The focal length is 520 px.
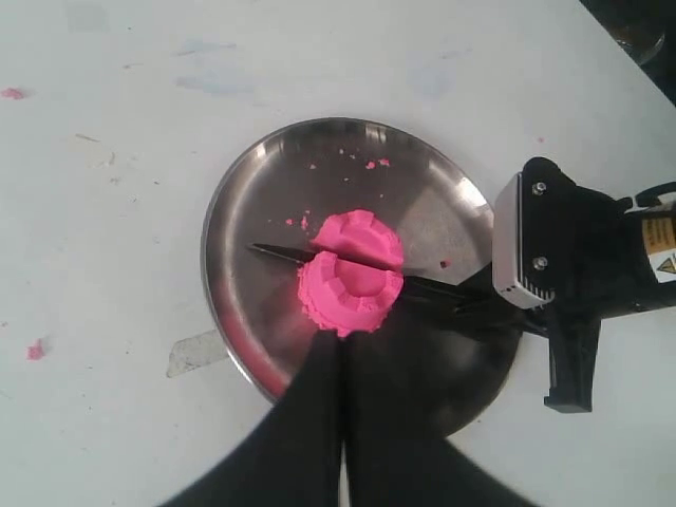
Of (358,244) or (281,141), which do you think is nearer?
(358,244)

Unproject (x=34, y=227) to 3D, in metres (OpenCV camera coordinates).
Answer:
(-0.195, -0.002, 0.339)

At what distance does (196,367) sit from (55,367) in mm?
80

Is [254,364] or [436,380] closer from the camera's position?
[254,364]

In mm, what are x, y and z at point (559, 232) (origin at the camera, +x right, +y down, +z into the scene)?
(127, 2, 299)

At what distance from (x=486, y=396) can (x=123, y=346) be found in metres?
0.252

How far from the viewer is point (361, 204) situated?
430 mm

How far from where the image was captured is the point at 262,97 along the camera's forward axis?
44.8cm

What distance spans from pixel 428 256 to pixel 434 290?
0.039 m

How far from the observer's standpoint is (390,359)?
1.237 ft

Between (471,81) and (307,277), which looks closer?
(307,277)

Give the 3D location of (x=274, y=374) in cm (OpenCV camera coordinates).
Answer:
(-4.1, 9.5, 34.2)

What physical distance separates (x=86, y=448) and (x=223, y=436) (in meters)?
0.076

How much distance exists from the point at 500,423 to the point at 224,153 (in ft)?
0.956

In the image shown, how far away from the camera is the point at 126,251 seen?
13.81 inches

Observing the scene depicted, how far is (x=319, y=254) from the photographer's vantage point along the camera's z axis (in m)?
0.364

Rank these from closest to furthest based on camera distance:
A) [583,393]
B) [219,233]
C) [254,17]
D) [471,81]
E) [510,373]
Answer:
[583,393] → [219,233] → [510,373] → [254,17] → [471,81]

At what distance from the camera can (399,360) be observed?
0.379 meters

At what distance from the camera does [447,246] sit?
439mm

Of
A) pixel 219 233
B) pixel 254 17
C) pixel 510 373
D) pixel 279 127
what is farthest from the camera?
pixel 254 17

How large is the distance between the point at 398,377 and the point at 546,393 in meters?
0.127

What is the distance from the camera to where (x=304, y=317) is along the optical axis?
370 mm

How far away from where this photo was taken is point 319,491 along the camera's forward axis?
6.1 centimetres
